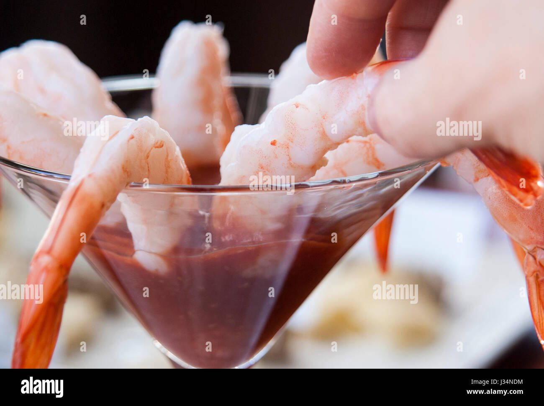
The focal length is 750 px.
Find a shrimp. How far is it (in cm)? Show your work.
Position in the image: (86, 213)
Endpoints: (12, 364), (147, 117)
Apparent size = √((147 - 12)² + (364 - 117)²) = 281 px
Physical size ≈ 7.5 cm
Distance from the camera = focal length × physical size / apparent size = 750 × 7.5 / 281 = 20.0 cm
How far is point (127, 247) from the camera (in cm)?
24.6
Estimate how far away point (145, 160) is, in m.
0.221
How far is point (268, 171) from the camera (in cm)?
22.6
